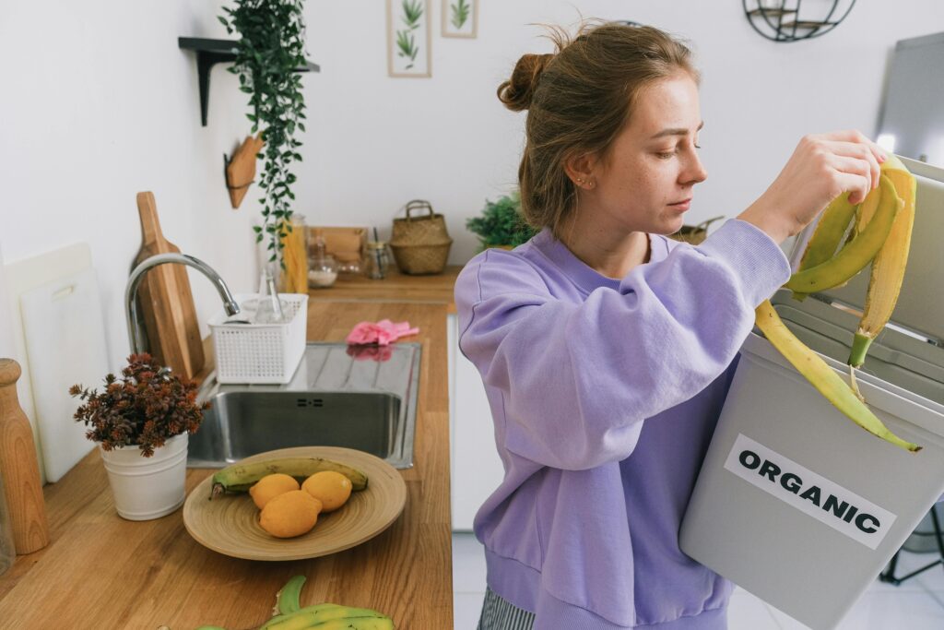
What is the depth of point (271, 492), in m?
1.015
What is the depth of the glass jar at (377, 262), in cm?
253.1
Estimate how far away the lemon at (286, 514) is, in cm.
95.3
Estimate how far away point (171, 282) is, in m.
1.430
